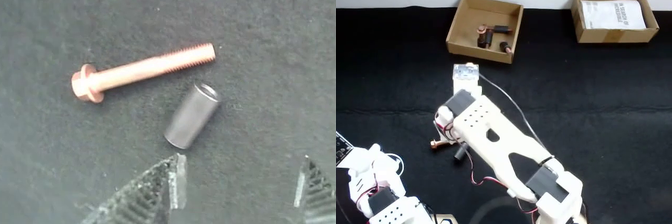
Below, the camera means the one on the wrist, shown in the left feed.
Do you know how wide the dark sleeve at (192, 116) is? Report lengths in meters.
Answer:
I'd estimate 0.016 m.
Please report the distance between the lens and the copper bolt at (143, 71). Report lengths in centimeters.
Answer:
It's about 16.7 cm away.
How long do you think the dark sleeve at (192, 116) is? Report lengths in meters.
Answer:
0.037 m.
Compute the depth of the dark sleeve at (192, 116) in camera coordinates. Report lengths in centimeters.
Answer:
Roughly 16.9 cm from the viewpoint.
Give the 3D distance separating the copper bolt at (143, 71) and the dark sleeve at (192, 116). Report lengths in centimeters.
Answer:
It's about 3.4 cm.
